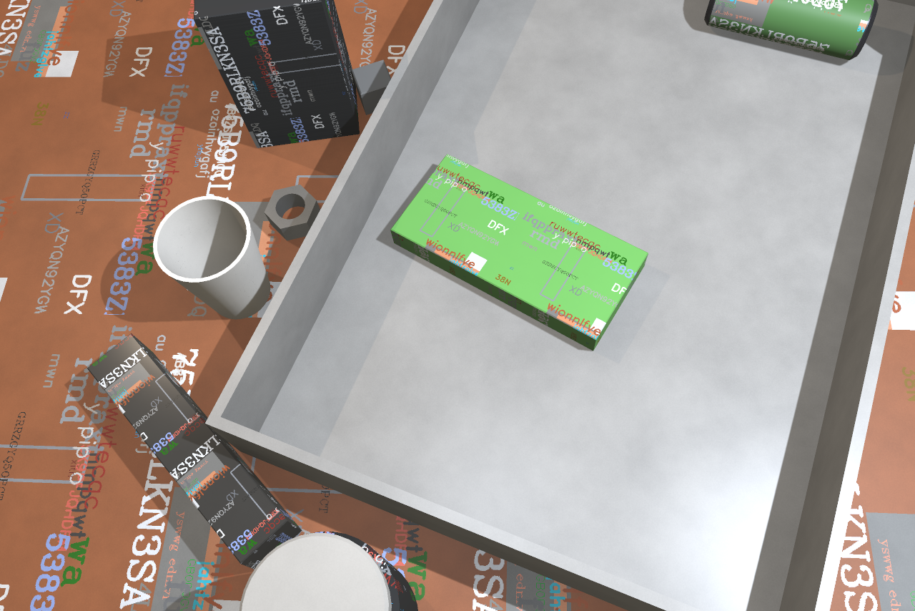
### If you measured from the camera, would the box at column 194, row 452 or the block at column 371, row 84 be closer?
box

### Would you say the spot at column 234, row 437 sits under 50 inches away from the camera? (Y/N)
Y

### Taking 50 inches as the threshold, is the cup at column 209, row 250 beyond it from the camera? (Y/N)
N

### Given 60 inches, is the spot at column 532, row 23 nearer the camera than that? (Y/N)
Y

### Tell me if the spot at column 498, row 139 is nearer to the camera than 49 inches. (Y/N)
Y

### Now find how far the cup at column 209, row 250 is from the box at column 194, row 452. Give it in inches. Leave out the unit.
6.5

